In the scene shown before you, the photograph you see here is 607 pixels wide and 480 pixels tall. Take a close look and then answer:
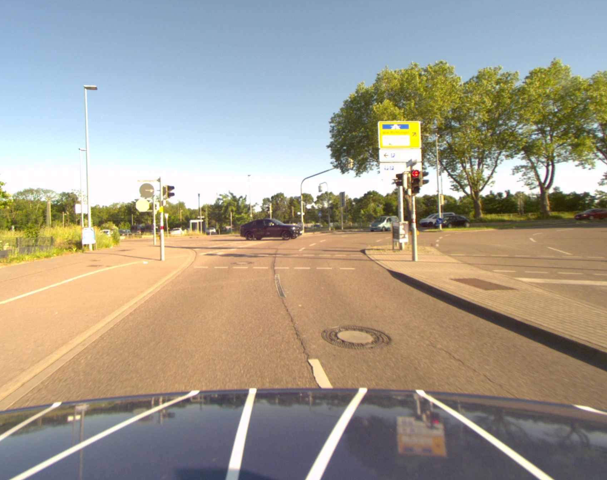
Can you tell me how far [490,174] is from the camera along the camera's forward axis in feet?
170

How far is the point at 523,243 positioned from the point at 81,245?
75.4 feet

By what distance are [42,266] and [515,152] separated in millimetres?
58122

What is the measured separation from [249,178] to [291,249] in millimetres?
31391

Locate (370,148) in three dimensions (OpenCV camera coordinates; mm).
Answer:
(8592, -12563, 46173)

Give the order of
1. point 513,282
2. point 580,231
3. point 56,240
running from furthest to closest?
point 580,231
point 56,240
point 513,282

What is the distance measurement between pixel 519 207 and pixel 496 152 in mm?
21241

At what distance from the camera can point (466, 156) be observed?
4977 centimetres

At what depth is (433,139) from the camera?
54.1 metres

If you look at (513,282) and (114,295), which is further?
(513,282)

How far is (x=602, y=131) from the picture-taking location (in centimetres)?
5910

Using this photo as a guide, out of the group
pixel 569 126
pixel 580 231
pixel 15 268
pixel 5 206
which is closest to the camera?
pixel 15 268

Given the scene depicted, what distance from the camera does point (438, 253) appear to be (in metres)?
14.7

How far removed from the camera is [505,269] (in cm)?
1092

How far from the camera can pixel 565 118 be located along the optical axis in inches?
1993

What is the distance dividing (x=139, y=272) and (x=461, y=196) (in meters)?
54.9

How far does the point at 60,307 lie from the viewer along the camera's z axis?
5856 mm

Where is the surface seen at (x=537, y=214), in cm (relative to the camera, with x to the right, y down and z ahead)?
(3487, -407, 5652)

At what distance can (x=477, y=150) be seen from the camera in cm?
5194

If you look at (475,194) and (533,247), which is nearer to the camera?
(533,247)

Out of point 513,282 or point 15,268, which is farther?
point 15,268

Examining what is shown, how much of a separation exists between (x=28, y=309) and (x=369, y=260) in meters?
10.7

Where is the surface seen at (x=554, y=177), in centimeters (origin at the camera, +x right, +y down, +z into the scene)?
(3668, -950, 5530)
